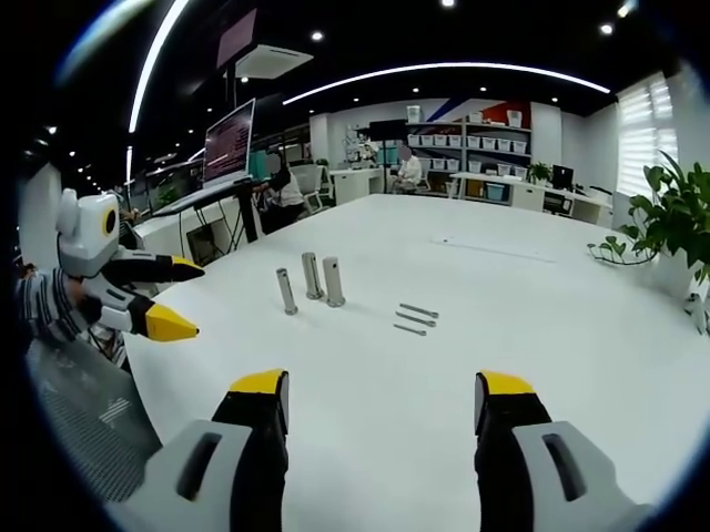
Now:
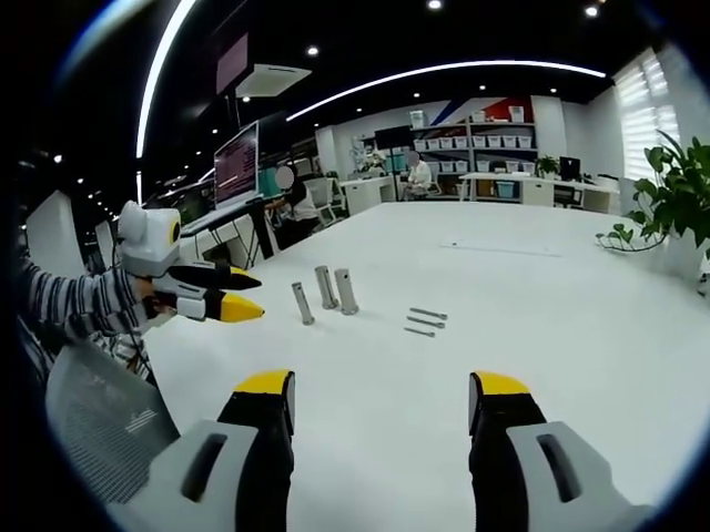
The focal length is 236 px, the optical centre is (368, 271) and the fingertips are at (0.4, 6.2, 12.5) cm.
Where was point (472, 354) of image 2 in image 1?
[465, 352]
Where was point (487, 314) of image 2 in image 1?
[480, 314]
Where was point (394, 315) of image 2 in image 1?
[383, 309]
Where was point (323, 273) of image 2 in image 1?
[310, 260]
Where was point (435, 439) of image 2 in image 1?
[429, 441]
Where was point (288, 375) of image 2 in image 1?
[282, 374]
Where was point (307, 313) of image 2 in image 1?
[291, 302]
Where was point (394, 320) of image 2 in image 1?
[383, 315]
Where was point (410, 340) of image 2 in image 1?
[400, 337]
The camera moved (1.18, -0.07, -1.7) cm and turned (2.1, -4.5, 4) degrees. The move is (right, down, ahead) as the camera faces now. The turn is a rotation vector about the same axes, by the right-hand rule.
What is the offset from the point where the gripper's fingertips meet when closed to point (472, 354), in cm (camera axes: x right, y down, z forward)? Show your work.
Match in image 1: (465, 352)
Lens distortion: noticeable, but triangulation still works here
Corrected for the turn = (465, 352) rotated by (-2.1, 4.5, -4) degrees = (495, 357)
Parallax in x = 495 - 472 = 23 px
Pixels from centre = 495 - 368 = 127 px
Depth = (focal length * move right - pixels from centre * move ahead) / parallax = (236 * 1.18 - 127 * (-1.7)) / 23 = (278.48 - (-215.9)) / 23 = 494.38 / 23 = 21.5 cm
Right of the camera ≈ 10.6 cm
Down from the camera ≈ 8.5 cm
Offset = (right, down, depth) - fingertips = (10.6, 8.5, 21.5) - (0.4, 6.2, 12.5) = (10.2, 2.3, 9.0) cm
Between the fingers? no
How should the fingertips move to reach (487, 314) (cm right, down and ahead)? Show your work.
Match in image 1: (480, 314)
Lens distortion: too large to triangulate
Depth by eye ≈ 27.9 cm
Right of the camera ≈ 15.6 cm
Down from the camera ≈ 5.7 cm
Offset = (right, down, depth) - fingertips = (15.6, 5.7, 27.9) - (0.4, 6.2, 12.5) = (15.2, -0.5, 15.4) cm
Between the fingers? no
